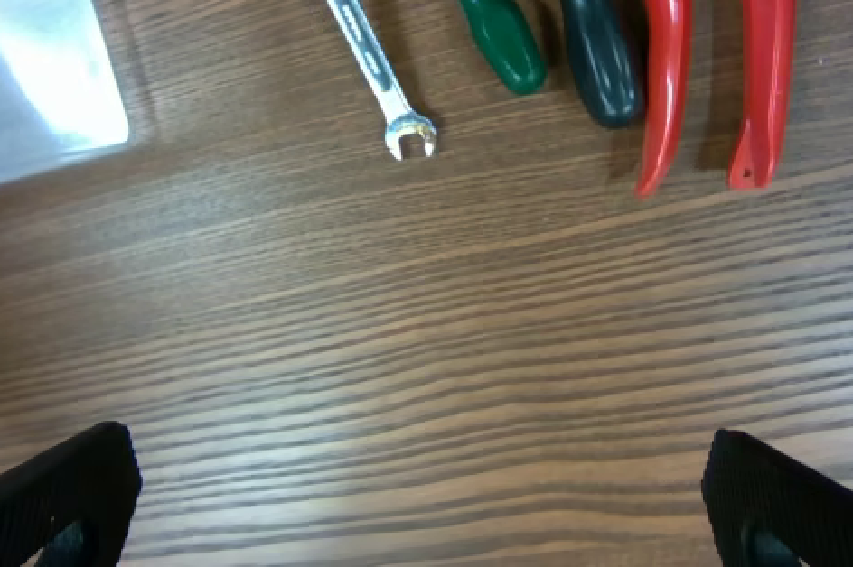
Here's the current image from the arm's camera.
### If the robot collected items in top-down order as shown in the photo, which of the green-handled screwdriver near [503, 33] or the slim silver spanner near [411, 123] would be collected later?
A: the slim silver spanner
B: the green-handled screwdriver
A: the slim silver spanner

### Does a band rising from the image's bottom edge touch the green-handled screwdriver near [503, 33] before it touches the slim silver spanner near [411, 123]?
A: yes
B: no
B: no

